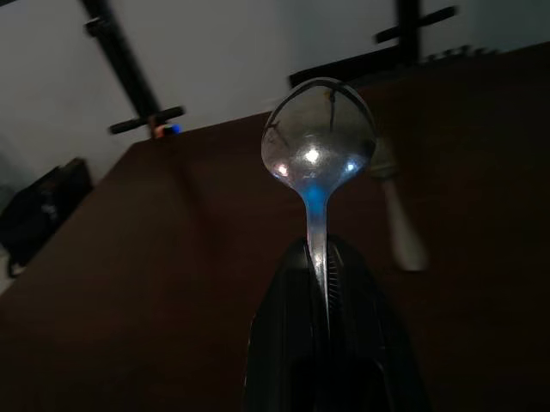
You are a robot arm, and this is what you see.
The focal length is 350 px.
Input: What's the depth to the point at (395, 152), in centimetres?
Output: 35
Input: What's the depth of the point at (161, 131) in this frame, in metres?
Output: 0.63
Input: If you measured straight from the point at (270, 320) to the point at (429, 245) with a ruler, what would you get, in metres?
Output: 0.20
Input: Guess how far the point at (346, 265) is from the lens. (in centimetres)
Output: 9
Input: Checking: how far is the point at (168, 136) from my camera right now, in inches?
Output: 24
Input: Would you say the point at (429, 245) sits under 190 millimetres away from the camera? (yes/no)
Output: no
